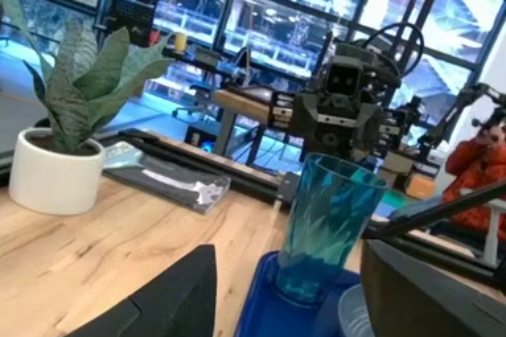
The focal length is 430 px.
how far do the fingers have to go forward to get to the white plant pot @ (54, 180)
Answer: 357 mm
Can you see if the white plant pot @ (54, 180) is left of the fingertips?
Answer: Yes
Along the direction of approach, how far does the potted plant @ (83, 87) lie ahead of the tips?
Answer: 379 mm
left or right of the jaws: the potted plant @ (83, 87)
Answer: Left
